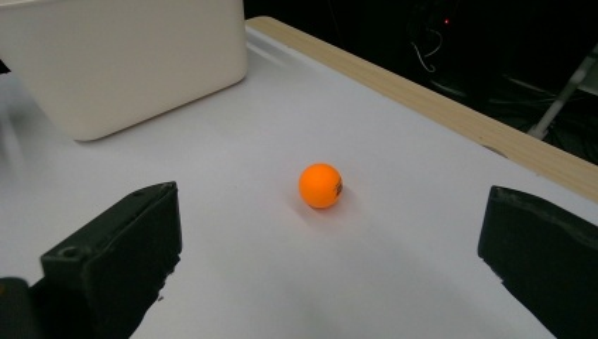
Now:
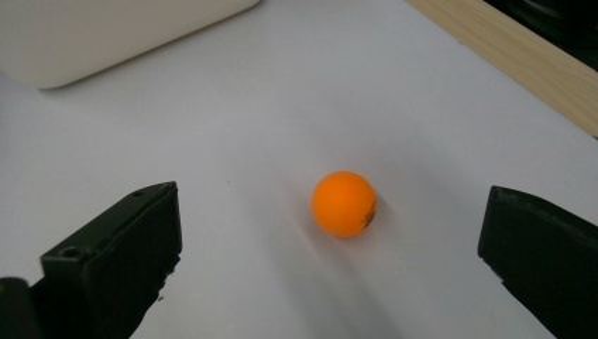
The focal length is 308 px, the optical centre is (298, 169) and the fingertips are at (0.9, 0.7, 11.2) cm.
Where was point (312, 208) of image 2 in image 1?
[298, 189]
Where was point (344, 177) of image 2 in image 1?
[318, 165]
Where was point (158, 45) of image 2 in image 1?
[173, 107]
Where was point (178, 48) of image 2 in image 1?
[187, 110]
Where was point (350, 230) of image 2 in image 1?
[326, 200]
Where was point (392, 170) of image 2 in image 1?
[351, 169]
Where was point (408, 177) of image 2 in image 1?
[362, 172]
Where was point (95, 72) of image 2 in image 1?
[126, 127]
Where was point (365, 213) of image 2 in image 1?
[335, 184]
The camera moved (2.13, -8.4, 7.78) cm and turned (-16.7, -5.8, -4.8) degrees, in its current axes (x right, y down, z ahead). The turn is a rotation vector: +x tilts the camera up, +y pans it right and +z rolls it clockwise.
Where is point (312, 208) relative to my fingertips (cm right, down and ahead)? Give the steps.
In image 1: (298, 189)
Lens distortion: small
Corrected for the turn = (298, 189) rotated by (16.7, 5.8, 4.8) degrees = (332, 99)
Disparity in y = 99 − 208 = -109 px
Pixels from centre = 99 − 169 = -70 px
Depth = (focal length × move down − pixels from centre × move ahead) / disparity = (308 × (-8.4) − (-70) × 7.78) / (-109) = (-2587.2 − (-544.6)) / (-109) = -2042.6 / (-109) = 18.7 cm
Right of the camera = (x − centre x) × depth / focal length = (312 − 298) × 18.7 / 308 = 0.9 cm
Down from the camera = (y − centre y) × depth / focal length = (208 − 169) × 18.7 / 308 = 2.4 cm
Offset = (right, down, depth) − fingertips = (0.9, 2.4, 18.7) − (0.9, 0.7, 11.2) = (0.0, 1.7, 7.5) cm
Would closing now pinch that exact spot? no
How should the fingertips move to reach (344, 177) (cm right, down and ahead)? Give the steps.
In image 1: (318, 165)
Lens distortion: small
Corrected for the turn = (318, 165) rotated by (16.7, 5.8, 4.8) degrees = (356, 75)
Disparity in y = 75 − 177 = -102 px
Pixels from centre = 75 − 169 = -94 px
Depth = (focal length × move down − pixels from centre × move ahead) / disparity = (308 × (-8.4) − (-94) × 7.78) / (-102) = (-2587.2 − (-731.32)) / (-102) = -1855.88 / (-102) = 18.2 cm
Right of the camera = (x − centre x) × depth / focal length = (344 − 298) × 18.2 / 308 = 2.7 cm
Down from the camera = (y − centre y) × depth / focal length = (177 − 169) × 18.2 / 308 = 0.5 cm
Offset = (right, down, depth) − fingertips = (2.7, 0.5, 18.2) − (0.9, 0.7, 11.2) = (1.8, -0.2, 7.0) cm
Would closing now pinch that exact spot? no
